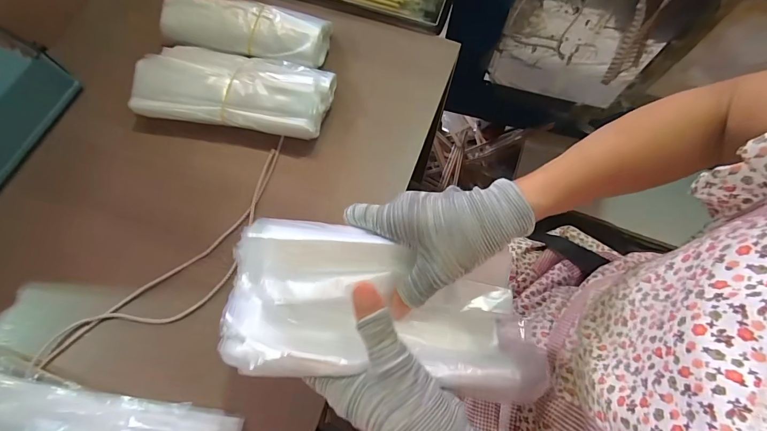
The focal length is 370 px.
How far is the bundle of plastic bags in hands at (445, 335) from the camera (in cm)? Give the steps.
Edge pixels: (219, 324), (546, 360)
Real size ≈ 25.2 cm
Apparent size = √((546 - 219)² + (360 - 324)²) = 329 px
Distance from the camera = focal length · real size / apparent size = 370 · 25.2 / 329 = 28.3 cm
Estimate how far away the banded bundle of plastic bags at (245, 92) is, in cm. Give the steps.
Edge pixels: (133, 75), (331, 104)
Real size ≈ 24.0 cm
Apparent size = √((331 - 133)² + (104 - 75)²) = 200 px
Distance from the camera = focal length · real size / apparent size = 370 · 24.0 / 200 = 44.4 cm
